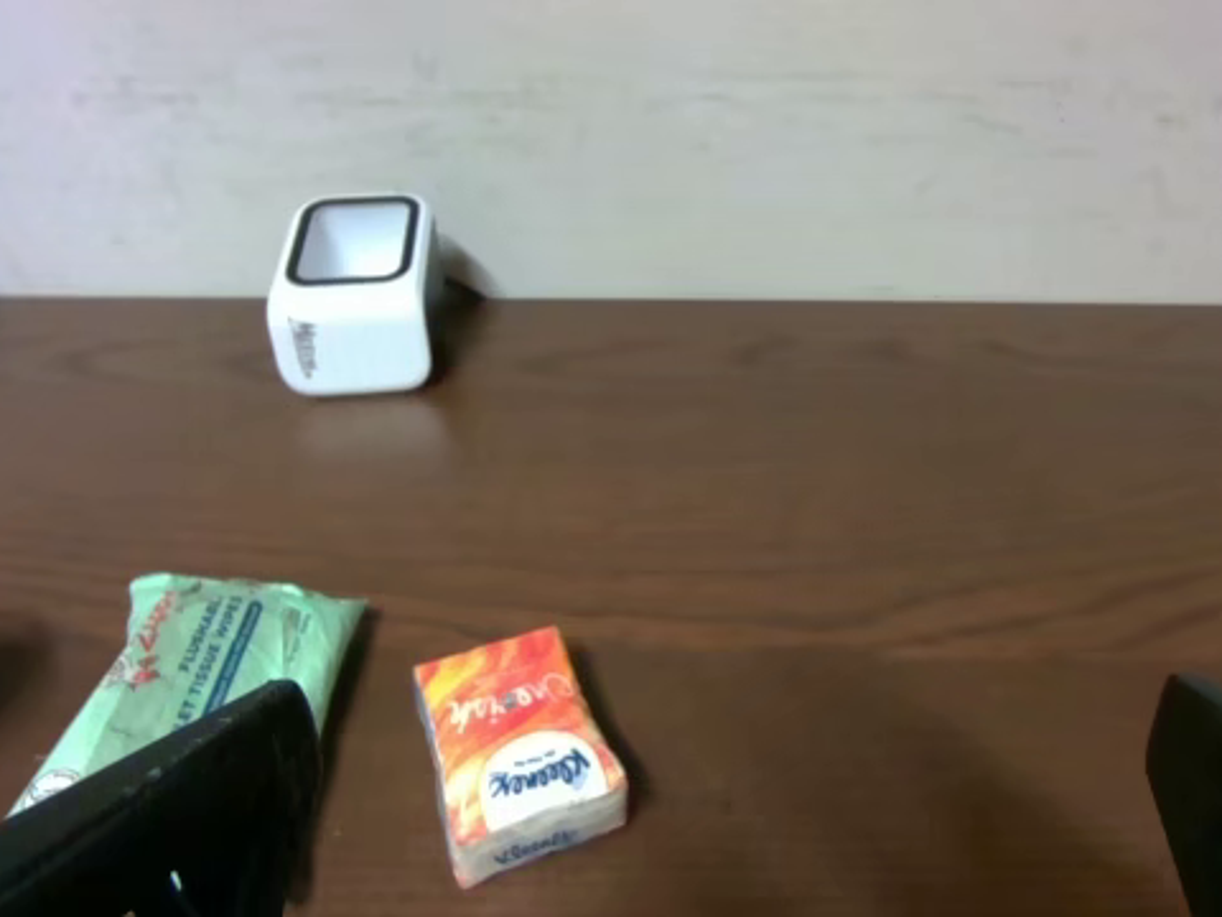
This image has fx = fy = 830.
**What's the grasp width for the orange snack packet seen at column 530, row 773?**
The orange snack packet seen at column 530, row 773 is approximately 0.048 m in width.

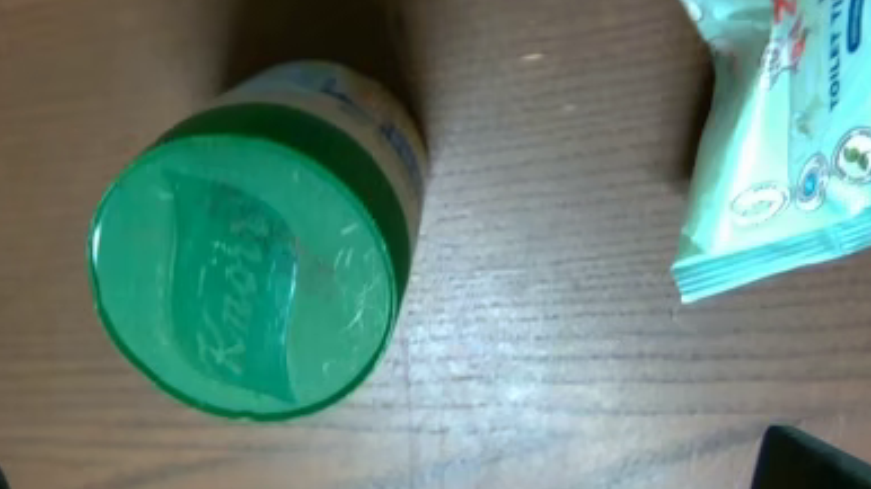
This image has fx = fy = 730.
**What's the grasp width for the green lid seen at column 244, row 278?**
The green lid seen at column 244, row 278 is approximately 0.062 m in width.

